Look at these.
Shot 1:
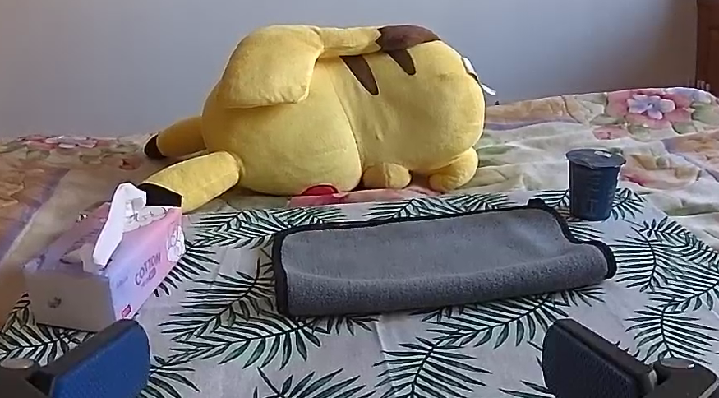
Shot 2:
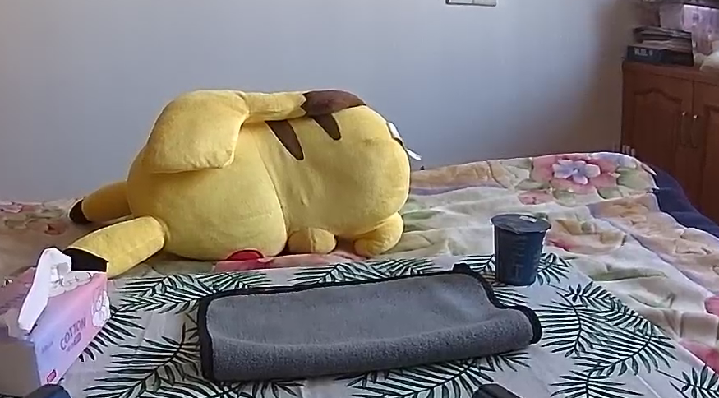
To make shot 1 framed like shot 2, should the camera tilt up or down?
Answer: up
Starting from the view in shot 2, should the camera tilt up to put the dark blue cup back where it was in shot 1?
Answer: no
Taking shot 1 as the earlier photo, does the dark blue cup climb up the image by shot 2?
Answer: no
